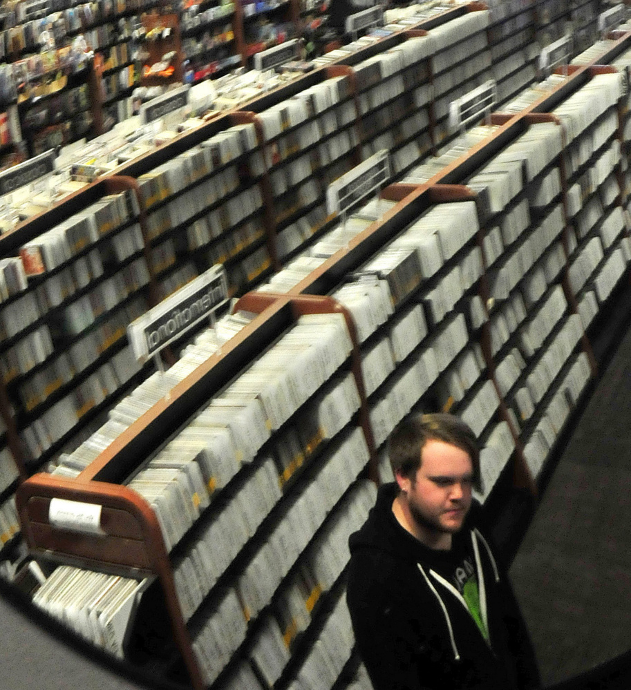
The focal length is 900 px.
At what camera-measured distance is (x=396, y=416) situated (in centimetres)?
350

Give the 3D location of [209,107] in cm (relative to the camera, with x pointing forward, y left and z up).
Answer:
(615, 73, 163)

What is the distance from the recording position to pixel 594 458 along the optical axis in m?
4.76

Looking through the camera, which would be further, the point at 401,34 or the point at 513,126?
the point at 401,34

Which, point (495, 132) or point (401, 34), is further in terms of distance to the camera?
point (401, 34)

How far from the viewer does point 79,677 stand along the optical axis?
1.41 metres

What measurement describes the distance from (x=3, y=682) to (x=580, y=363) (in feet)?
14.5

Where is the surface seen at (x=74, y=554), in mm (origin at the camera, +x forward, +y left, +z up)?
(2398, 644, -561)

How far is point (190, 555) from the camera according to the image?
2.45 m

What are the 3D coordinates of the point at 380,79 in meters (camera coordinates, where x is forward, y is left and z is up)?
(7.13, -0.52, 2.11)

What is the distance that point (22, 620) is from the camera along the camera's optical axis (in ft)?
4.91

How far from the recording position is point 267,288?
3436 mm

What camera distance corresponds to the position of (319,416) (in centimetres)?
308

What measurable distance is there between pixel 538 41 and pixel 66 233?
26.2 ft

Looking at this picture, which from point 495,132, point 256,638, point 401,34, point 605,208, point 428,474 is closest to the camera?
point 428,474

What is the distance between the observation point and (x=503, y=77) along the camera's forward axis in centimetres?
982

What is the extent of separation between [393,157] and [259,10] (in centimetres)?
405

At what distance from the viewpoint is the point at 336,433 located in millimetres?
3178

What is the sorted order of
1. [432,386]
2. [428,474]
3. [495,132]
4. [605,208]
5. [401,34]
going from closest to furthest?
1. [428,474]
2. [432,386]
3. [495,132]
4. [605,208]
5. [401,34]

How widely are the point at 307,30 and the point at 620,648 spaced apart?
948 centimetres

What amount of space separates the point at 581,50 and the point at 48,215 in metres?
8.55

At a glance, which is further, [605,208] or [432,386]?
[605,208]

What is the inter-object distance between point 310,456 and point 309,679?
717 mm
